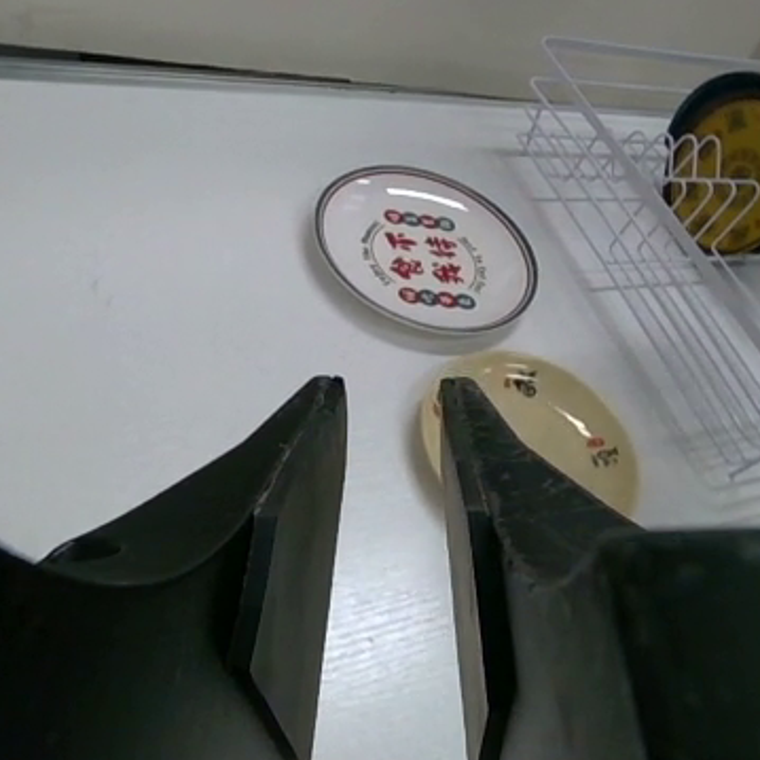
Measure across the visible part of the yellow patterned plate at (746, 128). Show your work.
Actual span ≈ 15.8 cm
Edge pixels: (737, 75), (737, 252)
Span in pixels = 252 − 75 = 177 px
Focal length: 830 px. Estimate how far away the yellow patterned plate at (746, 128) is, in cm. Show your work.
Depth = focal length × actual span / span in pixels = 830 × 15.8 / 177 = 74.1 cm
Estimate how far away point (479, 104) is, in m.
0.828
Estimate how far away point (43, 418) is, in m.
0.443
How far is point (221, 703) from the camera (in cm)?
6.4
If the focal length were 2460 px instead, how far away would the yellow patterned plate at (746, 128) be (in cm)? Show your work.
Depth = focal length × actual span / span in pixels = 2460 × 15.8 / 177 = 219.6 cm
